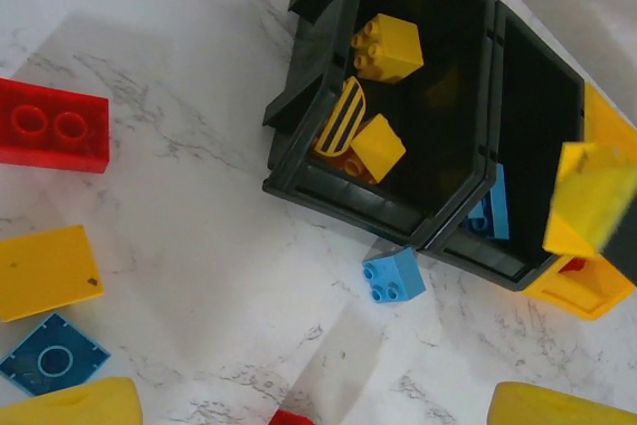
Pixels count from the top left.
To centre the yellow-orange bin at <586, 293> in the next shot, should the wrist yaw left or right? Right.
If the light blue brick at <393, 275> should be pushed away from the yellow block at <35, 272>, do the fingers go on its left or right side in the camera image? Left.
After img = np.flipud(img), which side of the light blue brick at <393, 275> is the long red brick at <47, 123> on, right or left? Left.
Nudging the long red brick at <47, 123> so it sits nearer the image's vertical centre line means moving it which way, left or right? Right.
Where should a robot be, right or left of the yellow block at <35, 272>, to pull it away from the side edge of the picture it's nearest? Right.
